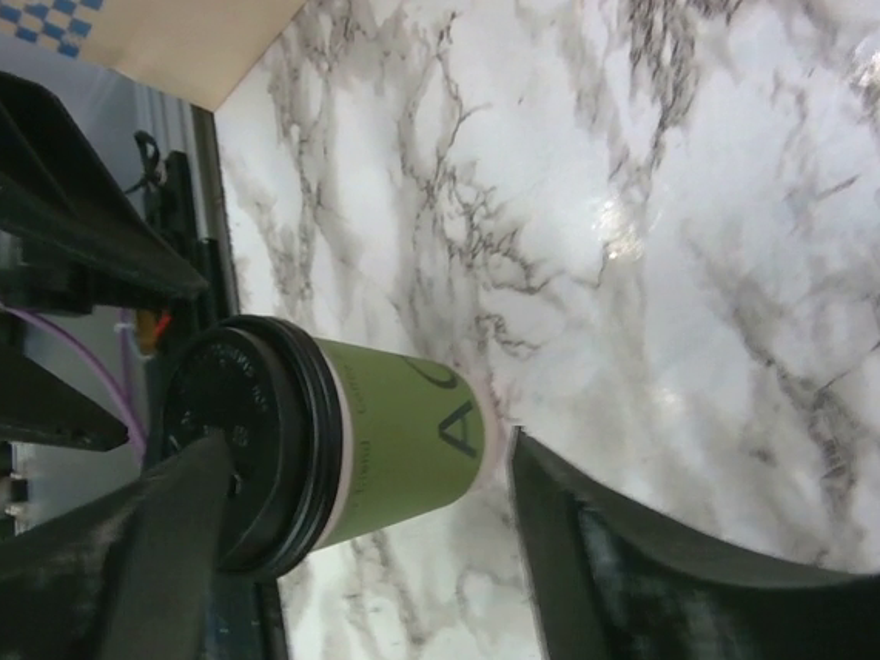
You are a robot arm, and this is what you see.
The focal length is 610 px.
Prompt: Please find the distance between the cup seen at column 353, row 440 and the gripper's fingertips.
A: 9.8 cm
B: 6.1 cm
C: 15.6 cm
D: 3.8 cm
Response: D

